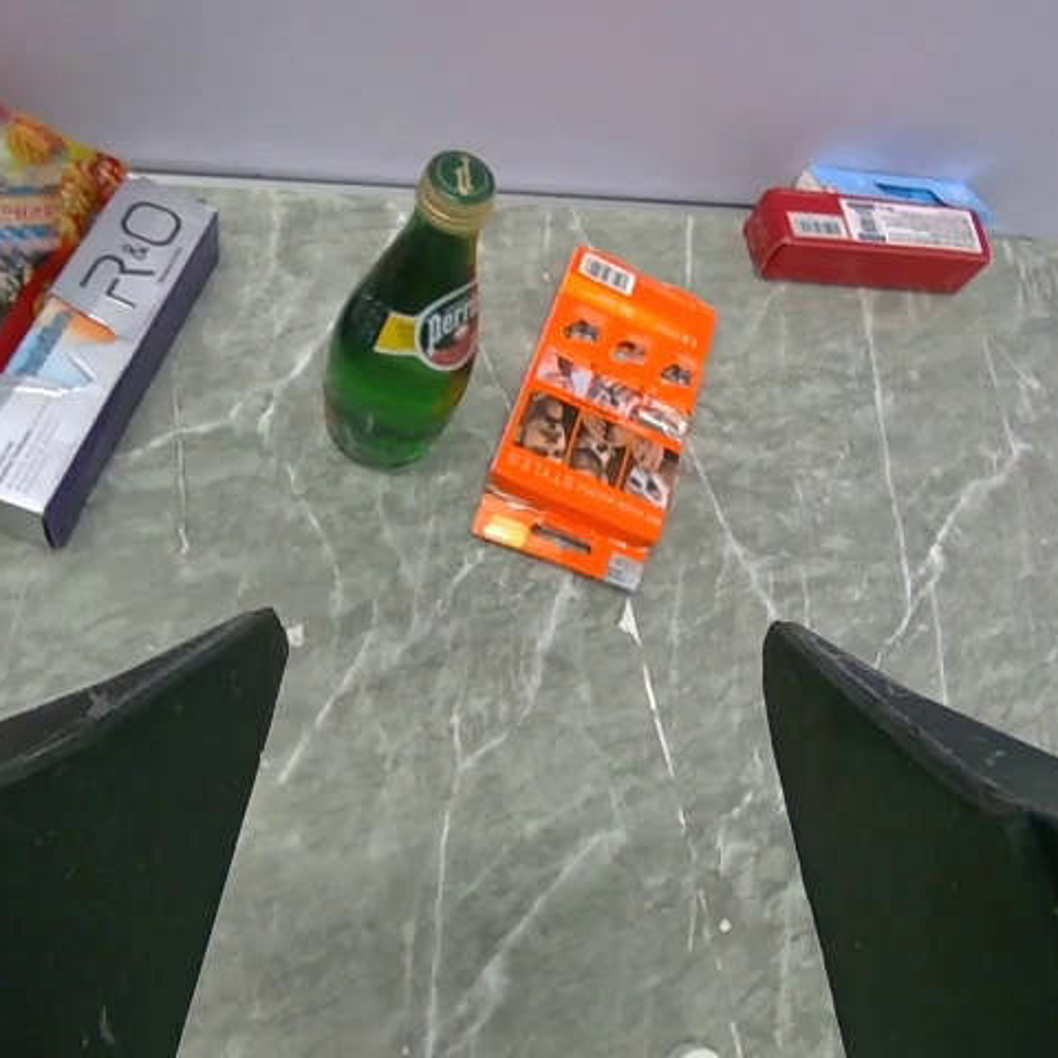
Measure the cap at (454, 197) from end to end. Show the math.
Physical size ≈ 2.8 cm
Opposite edges: (444, 230), (469, 155)
Size in pixels = sqrt((469 - 444)^2 + (230 - 155)^2) = 79 px
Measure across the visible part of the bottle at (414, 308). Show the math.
Physical size ≈ 5.6 cm
Opposite edges: (349, 297), (477, 319)
Size in pixels = sqrt((477 - 349)^2 + (319 - 297)^2) = 130 px
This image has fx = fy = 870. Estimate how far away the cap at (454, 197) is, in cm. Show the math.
Depth = focal length * physical size / size in pixels = 870 * 2.8 / 79 = 30.8 cm
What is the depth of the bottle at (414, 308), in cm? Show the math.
Depth = focal length * physical size / size in pixels = 870 * 5.6 / 130 = 37.5 cm
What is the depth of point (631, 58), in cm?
49.8
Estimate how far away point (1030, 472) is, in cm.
63.2
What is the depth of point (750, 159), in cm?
60.2
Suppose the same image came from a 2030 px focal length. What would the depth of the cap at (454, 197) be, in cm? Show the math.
Depth = focal length * physical size / size in pixels = 2030 * 2.8 / 79 = 71.9 cm
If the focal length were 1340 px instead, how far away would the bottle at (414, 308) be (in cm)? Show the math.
Depth = focal length * physical size / size in pixels = 1340 * 5.6 / 130 = 57.7 cm
